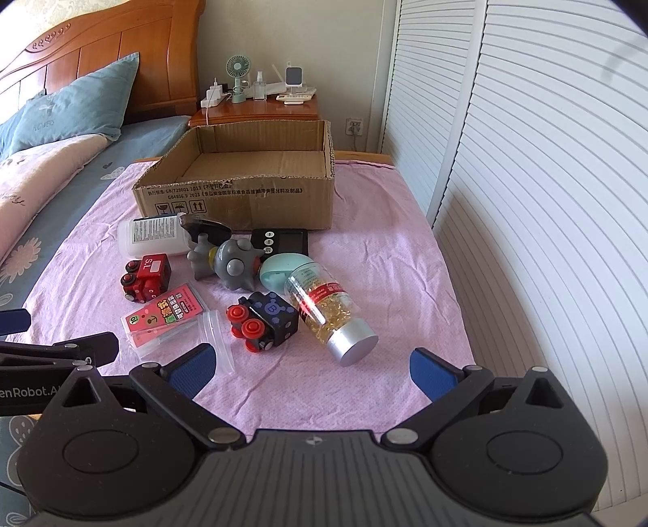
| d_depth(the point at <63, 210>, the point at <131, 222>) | 28.3 centimeters |
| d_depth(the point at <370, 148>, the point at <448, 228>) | 73.8 centimeters |
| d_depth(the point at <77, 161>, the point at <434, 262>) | 35.3 centimeters |
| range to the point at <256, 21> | 94.2 centimeters |
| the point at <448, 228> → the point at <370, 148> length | 91.3 centimeters |
